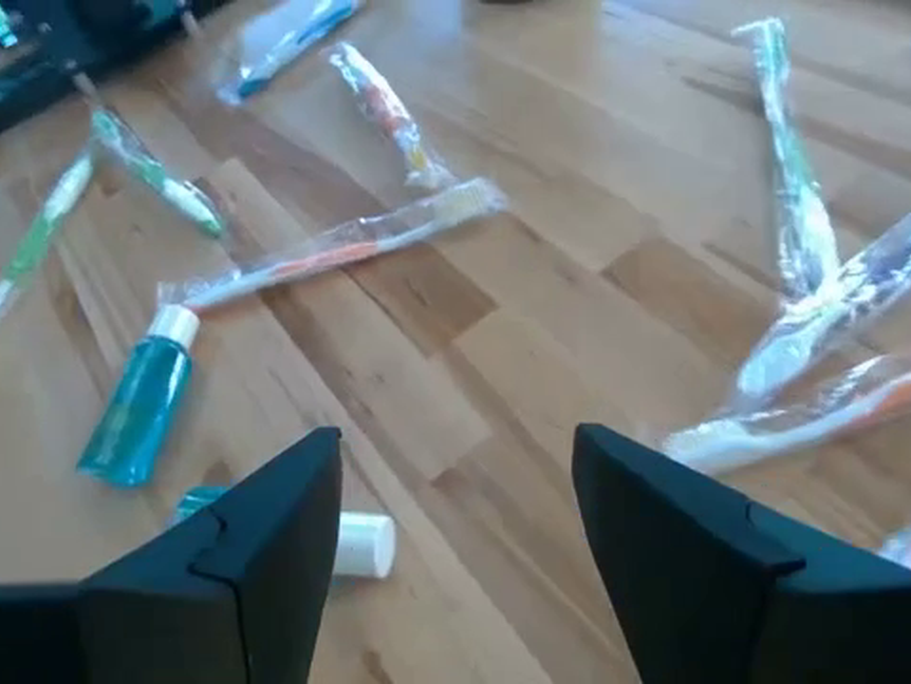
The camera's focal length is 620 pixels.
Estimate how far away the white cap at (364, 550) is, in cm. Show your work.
True span ≈ 2.2 cm
Endpoints: (362, 576), (369, 514)
Apparent span = sqrt((369 - 362)^2 + (576 - 514)^2) = 62 px
Distance from the camera = focal length * true span / apparent span = 620 * 2.2 / 62 = 22.0 cm
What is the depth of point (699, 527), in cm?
6.9
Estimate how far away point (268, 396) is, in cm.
29.6
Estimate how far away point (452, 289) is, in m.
0.31
